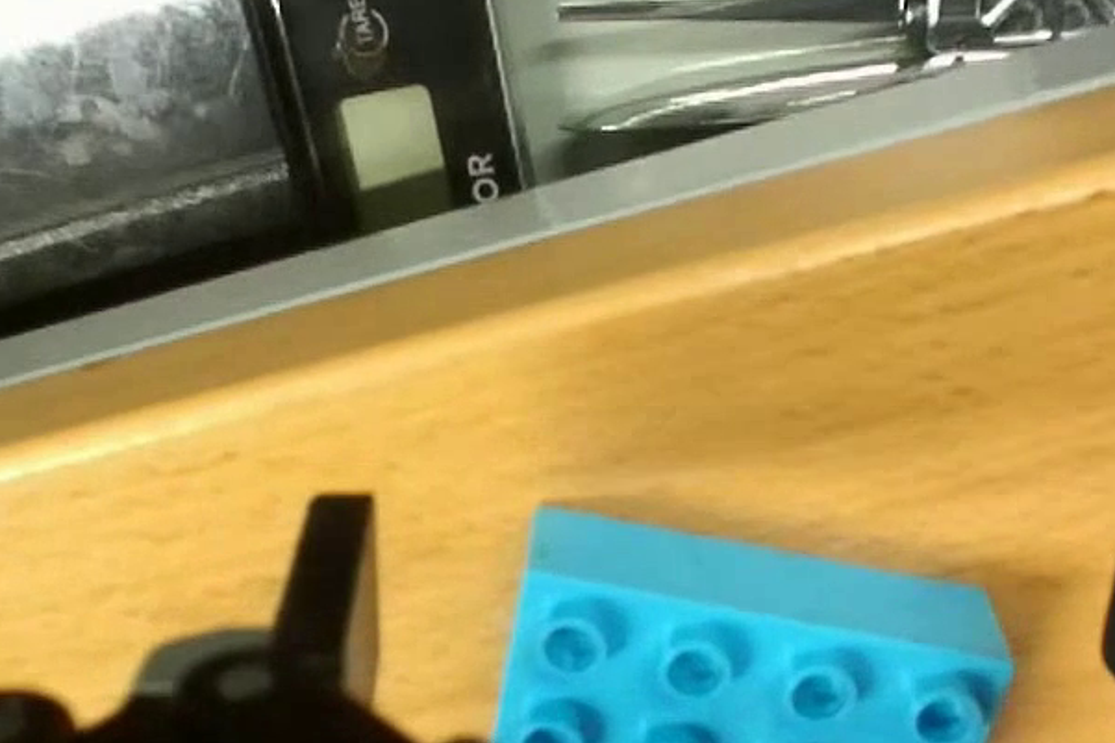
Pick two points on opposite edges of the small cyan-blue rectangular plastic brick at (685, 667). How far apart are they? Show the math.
Physical size ≈ 6.8 cm
Endpoints: (510, 634), (994, 726)
Size in pixels = √((994 - 510)² + (726 - 634)²) = 493 px
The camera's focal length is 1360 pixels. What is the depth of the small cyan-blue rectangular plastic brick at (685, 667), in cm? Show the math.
Depth = focal length · physical size / size in pixels = 1360 · 6.8 / 493 = 18.8 cm
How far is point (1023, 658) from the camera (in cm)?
20.8
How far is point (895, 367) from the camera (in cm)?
18.7
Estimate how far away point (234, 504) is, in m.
0.203
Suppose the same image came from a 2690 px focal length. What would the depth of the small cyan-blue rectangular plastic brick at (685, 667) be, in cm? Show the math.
Depth = focal length · physical size / size in pixels = 2690 · 6.8 / 493 = 37.1 cm
